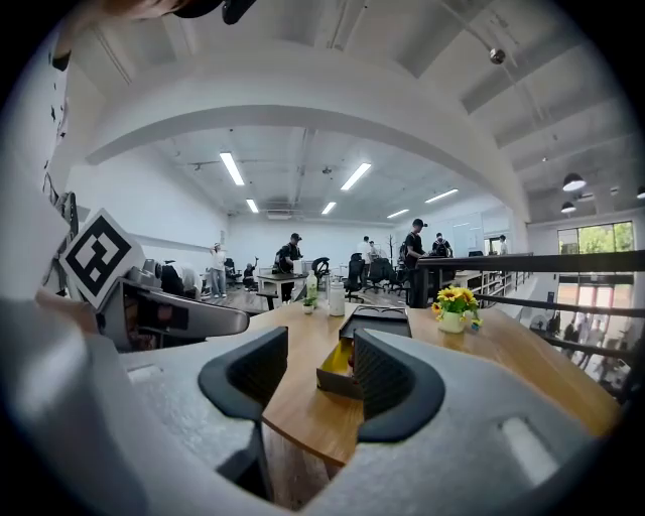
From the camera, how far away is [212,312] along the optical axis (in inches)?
4.76

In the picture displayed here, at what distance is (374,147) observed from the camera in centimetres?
292.2

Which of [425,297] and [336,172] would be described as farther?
[336,172]

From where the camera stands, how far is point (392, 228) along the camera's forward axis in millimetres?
6026

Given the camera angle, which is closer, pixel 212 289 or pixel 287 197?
pixel 212 289

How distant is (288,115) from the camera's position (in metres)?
0.92

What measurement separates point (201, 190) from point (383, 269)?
229.24 inches

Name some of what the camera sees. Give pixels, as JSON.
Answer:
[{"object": "box", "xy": [341, 374]}]

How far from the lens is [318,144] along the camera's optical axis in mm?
2883

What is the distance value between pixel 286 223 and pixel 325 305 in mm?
5264

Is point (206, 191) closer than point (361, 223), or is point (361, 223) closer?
point (206, 191)

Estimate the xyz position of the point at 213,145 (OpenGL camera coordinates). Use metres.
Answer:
(-2.183, 2.239, -2.290)

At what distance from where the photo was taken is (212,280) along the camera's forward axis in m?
3.94

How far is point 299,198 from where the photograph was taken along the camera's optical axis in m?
5.38

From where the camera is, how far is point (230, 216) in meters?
5.55

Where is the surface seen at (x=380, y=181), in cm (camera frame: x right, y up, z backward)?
(188.8, 236.3, -438.0)

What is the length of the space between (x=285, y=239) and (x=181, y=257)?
3.49 meters

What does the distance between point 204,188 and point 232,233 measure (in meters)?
2.12
